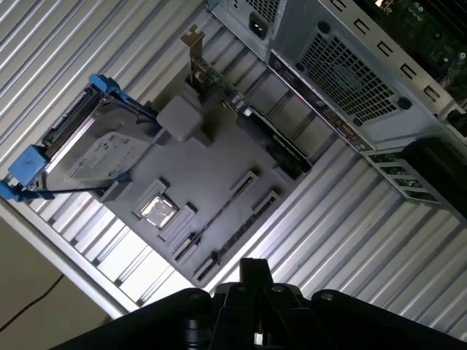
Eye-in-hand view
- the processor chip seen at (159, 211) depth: 36 cm
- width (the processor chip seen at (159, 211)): 3 cm
